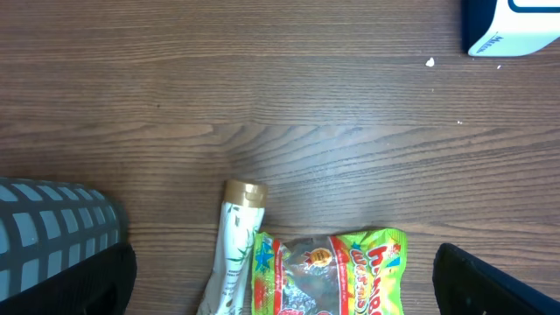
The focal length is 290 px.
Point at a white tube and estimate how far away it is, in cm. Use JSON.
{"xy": [234, 245], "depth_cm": 29.6}
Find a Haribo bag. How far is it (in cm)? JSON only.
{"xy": [332, 271], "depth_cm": 30.4}
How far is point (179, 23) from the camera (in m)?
0.363
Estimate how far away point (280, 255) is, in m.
0.309
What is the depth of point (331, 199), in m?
0.351
